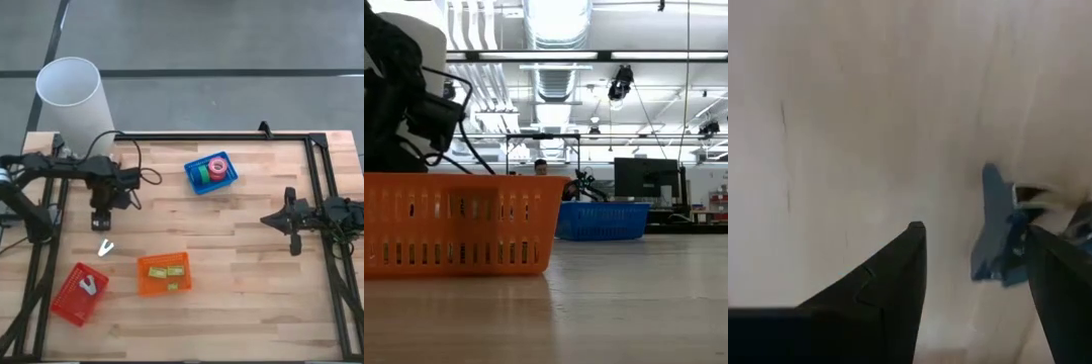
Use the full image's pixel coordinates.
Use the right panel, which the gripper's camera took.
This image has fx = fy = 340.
> How far is the dark blue stapler remover at <998, 238> beyond where the jaws currently end, along the gripper axis?
12 mm.
> For the dark blue stapler remover at <998, 238>, what's the left/right correction for the gripper?
Right: 9 mm.
